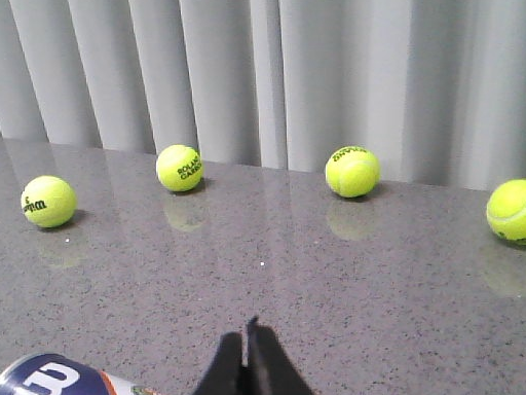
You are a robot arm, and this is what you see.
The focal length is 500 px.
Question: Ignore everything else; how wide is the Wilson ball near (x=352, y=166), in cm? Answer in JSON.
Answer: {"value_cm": 6.9}

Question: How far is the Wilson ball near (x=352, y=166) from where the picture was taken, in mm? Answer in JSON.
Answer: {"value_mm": 644}

